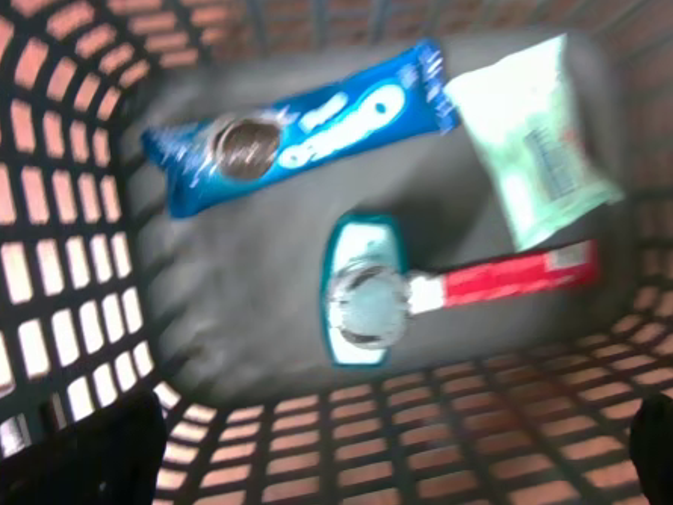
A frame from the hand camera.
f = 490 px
In this photo, of the surface at (475, 339) and the surface at (427, 436), the one closer to the camera is the surface at (427, 436).
Given the surface at (233, 14) and the surface at (558, 464), the farther one from the lens is the surface at (233, 14).
In the real scene, the surface at (561, 242) and the surface at (475, 339) are separated by 98 mm, point to point.
Judging by eye, the surface at (151, 363) is 334 mm from the camera.
The vector from the surface at (427, 436) to the surface at (151, 363) has a length of 184 mm.
